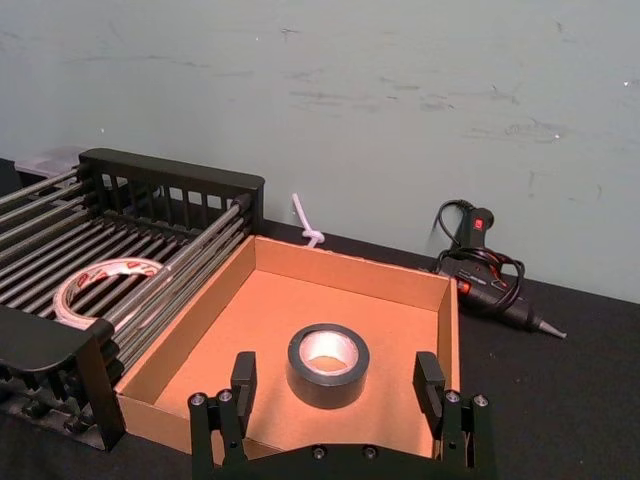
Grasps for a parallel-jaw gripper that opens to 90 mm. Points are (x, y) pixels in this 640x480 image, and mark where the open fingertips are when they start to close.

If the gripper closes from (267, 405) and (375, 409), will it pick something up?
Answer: No

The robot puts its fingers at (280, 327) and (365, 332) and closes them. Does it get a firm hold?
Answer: No

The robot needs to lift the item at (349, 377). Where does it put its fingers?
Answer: [[272, 364], [380, 377]]

